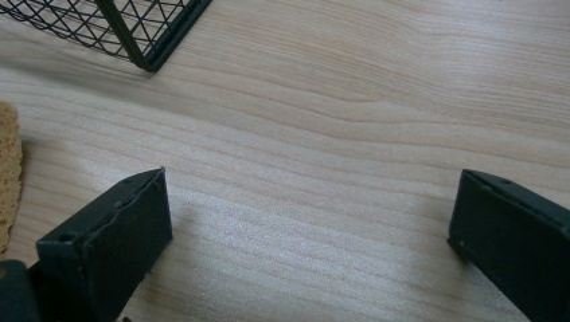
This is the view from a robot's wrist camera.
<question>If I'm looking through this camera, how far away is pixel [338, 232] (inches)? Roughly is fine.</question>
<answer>4 inches</answer>
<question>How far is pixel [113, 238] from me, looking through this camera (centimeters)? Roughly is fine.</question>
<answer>6 centimeters</answer>
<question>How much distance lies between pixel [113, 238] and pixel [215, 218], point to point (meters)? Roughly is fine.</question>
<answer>0.04 meters</answer>
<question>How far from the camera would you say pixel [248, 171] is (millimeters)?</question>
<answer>107 millimeters</answer>
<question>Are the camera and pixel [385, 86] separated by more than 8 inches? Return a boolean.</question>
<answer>False</answer>
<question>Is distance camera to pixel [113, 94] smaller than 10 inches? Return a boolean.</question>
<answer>True</answer>
